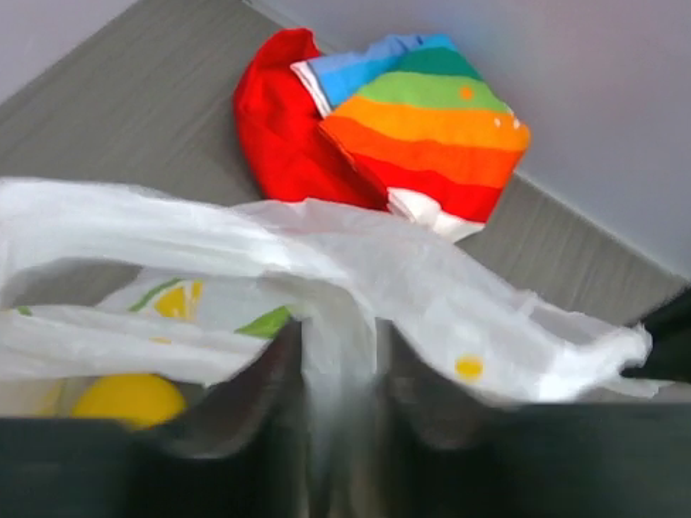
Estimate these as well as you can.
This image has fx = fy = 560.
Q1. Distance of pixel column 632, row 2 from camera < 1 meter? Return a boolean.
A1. true

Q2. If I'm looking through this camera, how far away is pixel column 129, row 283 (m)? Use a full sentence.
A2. Pixel column 129, row 283 appears at a camera distance of 0.45 meters.

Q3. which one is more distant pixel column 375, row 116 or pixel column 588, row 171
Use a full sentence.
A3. Between pixel column 375, row 116 and pixel column 588, row 171, the greater distance from the camera belongs to pixel column 588, row 171.

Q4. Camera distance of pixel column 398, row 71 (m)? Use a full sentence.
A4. The distance between the camera and pixel column 398, row 71 comes out to 0.53 meters.

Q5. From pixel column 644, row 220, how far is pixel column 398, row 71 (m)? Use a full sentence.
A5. The segment joining pixel column 644, row 220 and pixel column 398, row 71 has a length of 0.32 meters.

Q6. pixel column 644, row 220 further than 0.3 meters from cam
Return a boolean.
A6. true

